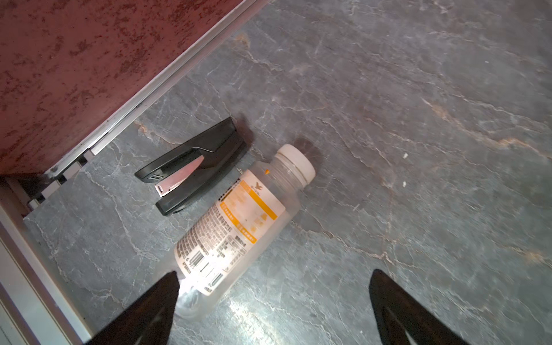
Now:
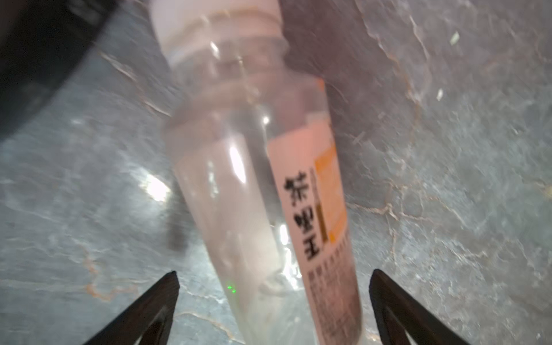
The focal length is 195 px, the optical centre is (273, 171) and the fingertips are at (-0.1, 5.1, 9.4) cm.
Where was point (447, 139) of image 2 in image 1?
[417, 210]
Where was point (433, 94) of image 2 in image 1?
[399, 183]
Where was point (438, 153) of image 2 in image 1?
[413, 219]
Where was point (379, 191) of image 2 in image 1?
[375, 242]
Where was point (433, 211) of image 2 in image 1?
[422, 262]
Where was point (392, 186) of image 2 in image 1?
[384, 239]
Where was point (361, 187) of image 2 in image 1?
[362, 238]
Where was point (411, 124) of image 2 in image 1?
[389, 200]
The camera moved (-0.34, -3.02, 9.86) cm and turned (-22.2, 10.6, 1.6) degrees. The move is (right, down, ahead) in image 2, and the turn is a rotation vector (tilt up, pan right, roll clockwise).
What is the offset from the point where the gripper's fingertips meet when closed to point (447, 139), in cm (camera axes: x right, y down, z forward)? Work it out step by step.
Match in image 1: (417, 210)
Lens distortion: small
Corrected for the turn = (417, 210) rotated by (22.2, -10.6, -1.6) degrees = (367, 130)
Disparity in x = 367 - 447 = -80 px
Pixels from centre = 367 - 273 = 94 px
Depth = (focal length * move right - pixels from centre * move ahead) / disparity = (195 * (-0.34) - 94 * 9.86) / (-80) = (-66.3 - 926.84) / (-80) = -993.14 / (-80) = 12.4 cm
Right of the camera = (x - centre x) * depth / focal length = (447 - 273) * 12.4 / 195 = 11.1 cm
Down from the camera = (y - centre y) * depth / focal length = (139 - 171) * 12.4 / 195 = -2.0 cm
Offset = (right, down, depth) - fingertips = (11.1, -2.0, 12.4) - (-0.1, 5.1, 9.4) = (11.2, -7.1, 3.0) cm
Would the fingertips close on that exact spot? no
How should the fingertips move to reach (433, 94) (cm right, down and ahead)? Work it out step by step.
Match in image 1: (399, 183)
Lens distortion: small
Corrected for the turn = (399, 183) rotated by (22.2, -10.6, -1.6) degrees = (357, 104)
Disparity in x = 357 - 433 = -76 px
Pixels from centre = 357 - 273 = 84 px
Depth = (focal length * move right - pixels from centre * move ahead) / disparity = (195 * (-0.34) - 84 * 9.86) / (-76) = (-66.3 - 828.24) / (-76) = -894.54 / (-76) = 11.8 cm
Right of the camera ≈ 9.7 cm
Down from the camera ≈ -4.4 cm
Offset = (right, down, depth) - fingertips = (9.7, -4.4, 11.8) - (-0.1, 5.1, 9.4) = (9.8, -9.5, 2.4) cm
Would the fingertips close on that exact spot? no
